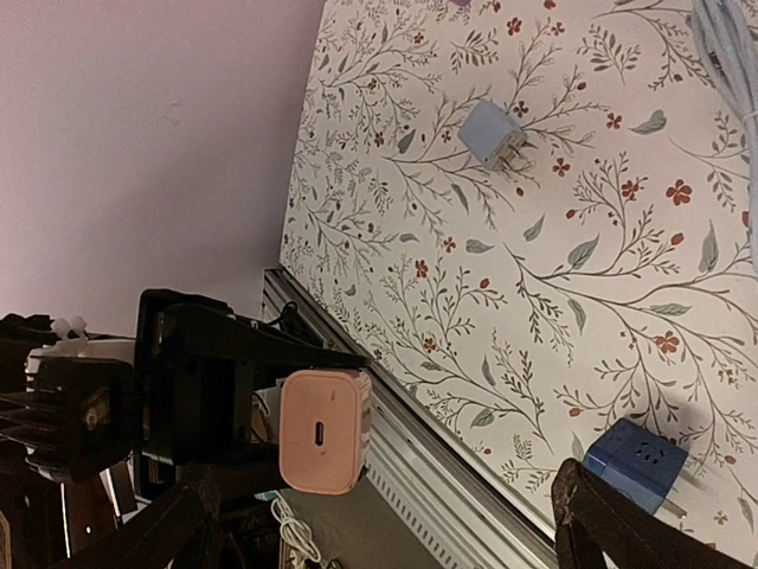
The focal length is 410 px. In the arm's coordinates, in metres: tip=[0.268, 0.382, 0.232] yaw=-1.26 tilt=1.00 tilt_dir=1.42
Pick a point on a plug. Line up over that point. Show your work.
Plug: at (493, 136)
Spot straight below the gripper: (658, 346)
Error right in the image: about -0.116 m
Error up in the image: about 0.153 m
Image right, in the arm's axes = (cos(yaw), sin(yaw)) = (cos(-1.26), sin(-1.26)) = (0.306, -0.952)
Image up, in the arm's axes = (-sin(yaw), cos(yaw)) = (0.952, 0.306)
Move = error right * image right + error up * image up = -0.116 * (0.306, -0.952) + 0.153 * (0.952, 0.306) = (0.110, 0.157) m
Target = tip + move = (0.268, 0.382) + (0.110, 0.157) = (0.378, 0.539) m
Distance to move = sqrt(0.110^2 + 0.157^2) = 0.192 m
Lined up before moving (within 0.02 m)? 0.192 >= 0.02, so no
